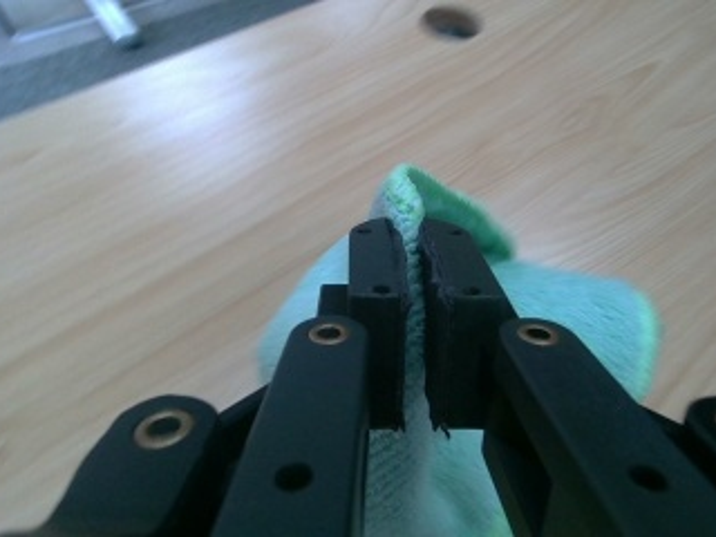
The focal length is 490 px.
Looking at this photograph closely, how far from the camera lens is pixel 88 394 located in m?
0.220

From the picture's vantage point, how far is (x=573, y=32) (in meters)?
0.390

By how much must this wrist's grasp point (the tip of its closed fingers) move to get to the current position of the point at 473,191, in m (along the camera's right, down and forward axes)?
(0.057, -0.049, 0.182)

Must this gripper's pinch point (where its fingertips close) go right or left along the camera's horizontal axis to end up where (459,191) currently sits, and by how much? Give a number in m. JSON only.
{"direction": "right", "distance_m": 0.048}

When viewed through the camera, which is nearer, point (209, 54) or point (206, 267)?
point (206, 267)

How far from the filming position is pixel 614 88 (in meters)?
0.353

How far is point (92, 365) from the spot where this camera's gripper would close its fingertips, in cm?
18.4

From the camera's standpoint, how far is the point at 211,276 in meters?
0.255

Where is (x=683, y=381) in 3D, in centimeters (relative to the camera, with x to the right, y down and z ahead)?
(16.0, 5.6, 23.2)

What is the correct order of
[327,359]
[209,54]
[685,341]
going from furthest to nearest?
1. [209,54]
2. [685,341]
3. [327,359]

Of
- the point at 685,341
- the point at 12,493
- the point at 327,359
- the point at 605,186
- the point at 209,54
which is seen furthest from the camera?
the point at 209,54

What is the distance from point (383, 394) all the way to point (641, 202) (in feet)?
0.910

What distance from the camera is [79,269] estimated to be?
255mm

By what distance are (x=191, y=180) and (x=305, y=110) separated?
91 millimetres

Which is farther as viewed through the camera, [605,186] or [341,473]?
[605,186]

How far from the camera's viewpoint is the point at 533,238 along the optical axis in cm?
27.6

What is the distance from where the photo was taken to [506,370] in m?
0.072

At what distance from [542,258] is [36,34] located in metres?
1.519

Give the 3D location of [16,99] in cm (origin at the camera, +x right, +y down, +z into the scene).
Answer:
(-80.3, -39.9, 116.3)

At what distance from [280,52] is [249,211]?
15.1 cm

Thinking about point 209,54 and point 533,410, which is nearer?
point 533,410

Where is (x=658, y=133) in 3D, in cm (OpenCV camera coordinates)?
(21.0, -9.4, 32.9)

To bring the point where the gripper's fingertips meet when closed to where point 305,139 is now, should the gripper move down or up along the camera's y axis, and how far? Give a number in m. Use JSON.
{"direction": "up", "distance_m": 0.084}

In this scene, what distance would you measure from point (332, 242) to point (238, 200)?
6.2 centimetres

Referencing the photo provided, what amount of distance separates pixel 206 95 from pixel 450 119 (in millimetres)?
166

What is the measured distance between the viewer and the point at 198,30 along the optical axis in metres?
1.327

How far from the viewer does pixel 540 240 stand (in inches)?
10.83
